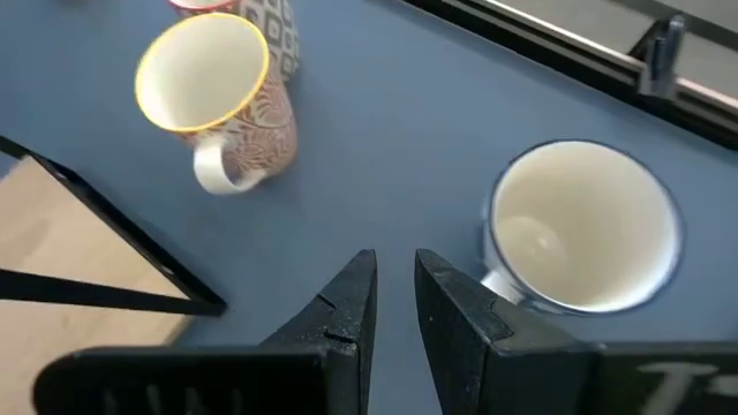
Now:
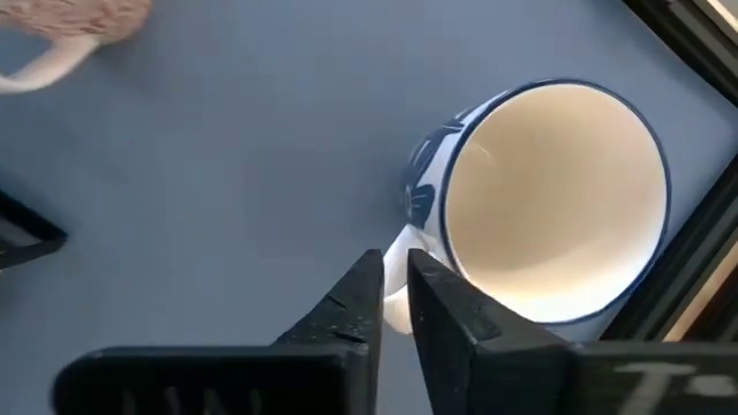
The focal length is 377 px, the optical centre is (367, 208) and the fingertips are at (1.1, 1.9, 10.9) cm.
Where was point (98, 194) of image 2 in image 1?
[252, 274]
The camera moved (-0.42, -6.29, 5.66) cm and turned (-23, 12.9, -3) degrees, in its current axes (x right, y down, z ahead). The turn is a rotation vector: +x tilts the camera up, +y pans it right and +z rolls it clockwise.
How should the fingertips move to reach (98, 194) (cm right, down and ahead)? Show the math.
Same point in image 1: (252, 274)
Lens distortion: small
With the camera's turn undone = (252, 274) rotated by (23, -12.9, 3) degrees = (147, 109)
Shift in y = 109 - 194 = -85 px
Pixels from centre = 109 - 208 = -99 px
Depth = (focal length * move down - pixels from centre * move ahead) / shift = (377 * (-6.29) - (-99) * 5.66) / (-85) = (-2371.33 - (-560.34)) / (-85) = -1810.99 / (-85) = 21.3 cm
Right of the camera ~ -15.4 cm
Down from the camera ~ -0.8 cm
From the fingertips = (right, down, depth) - fingertips = (-15.4, -0.8, 21.3) - (1.1, 1.9, 10.9) = (-16.5, -2.7, 10.4) cm
Is that point where the fingertips would close? no
